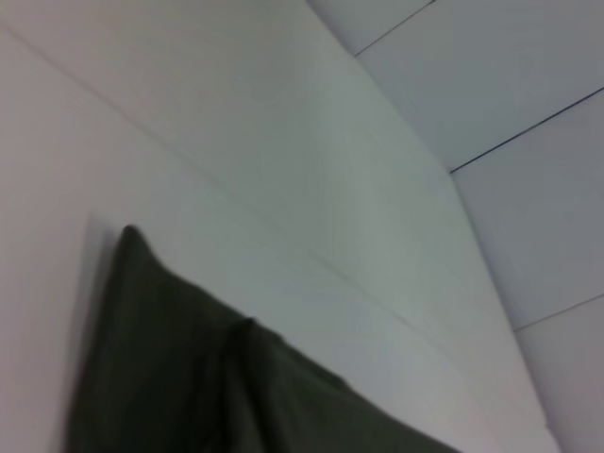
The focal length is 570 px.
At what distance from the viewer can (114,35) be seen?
16.27 inches

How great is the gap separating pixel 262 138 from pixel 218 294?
0.219 metres

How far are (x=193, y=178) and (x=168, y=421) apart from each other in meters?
0.182

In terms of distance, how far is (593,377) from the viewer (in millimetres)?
940

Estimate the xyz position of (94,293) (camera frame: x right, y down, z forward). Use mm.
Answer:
(-98, 31, 281)

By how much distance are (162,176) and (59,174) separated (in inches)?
3.27

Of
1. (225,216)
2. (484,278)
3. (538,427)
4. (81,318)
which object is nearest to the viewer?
(81,318)

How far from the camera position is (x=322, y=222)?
21.99 inches

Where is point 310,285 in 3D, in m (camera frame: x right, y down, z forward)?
(0.012, 0.045, 0.473)

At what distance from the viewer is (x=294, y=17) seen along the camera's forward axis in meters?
0.844

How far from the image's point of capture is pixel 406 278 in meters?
0.686

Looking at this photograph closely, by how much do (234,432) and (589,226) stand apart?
3.089 ft

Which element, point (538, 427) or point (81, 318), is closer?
point (81, 318)

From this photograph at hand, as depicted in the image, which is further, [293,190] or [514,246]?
[514,246]

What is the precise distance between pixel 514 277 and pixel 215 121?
0.805 m

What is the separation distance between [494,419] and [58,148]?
23.64 inches

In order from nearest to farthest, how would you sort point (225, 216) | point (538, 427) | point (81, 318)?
point (81, 318), point (225, 216), point (538, 427)

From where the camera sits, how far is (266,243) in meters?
0.446

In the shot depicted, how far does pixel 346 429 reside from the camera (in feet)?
1.313

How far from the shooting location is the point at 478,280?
1.014 meters

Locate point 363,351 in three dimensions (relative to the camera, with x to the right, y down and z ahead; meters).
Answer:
(0.058, 0.104, 0.494)

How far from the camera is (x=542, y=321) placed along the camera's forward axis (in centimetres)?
103.1

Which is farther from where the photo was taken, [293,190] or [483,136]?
[483,136]
